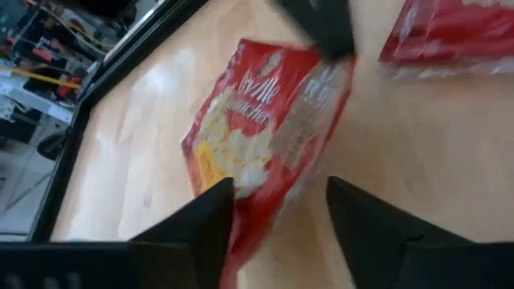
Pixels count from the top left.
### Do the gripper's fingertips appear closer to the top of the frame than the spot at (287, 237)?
Yep.

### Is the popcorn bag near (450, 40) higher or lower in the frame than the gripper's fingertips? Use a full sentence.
The popcorn bag near (450, 40) is higher in the frame.

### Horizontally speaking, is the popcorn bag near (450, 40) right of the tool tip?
Yep

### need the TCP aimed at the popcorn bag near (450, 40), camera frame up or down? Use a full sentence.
In this camera frame, the fingers aim at the popcorn bag near (450, 40) once they move up.

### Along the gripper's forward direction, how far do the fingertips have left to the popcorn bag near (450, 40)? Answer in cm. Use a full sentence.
Depth-wise, along the approach, the popcorn bag near (450, 40) lies in front of the fingers by 3.4 cm.

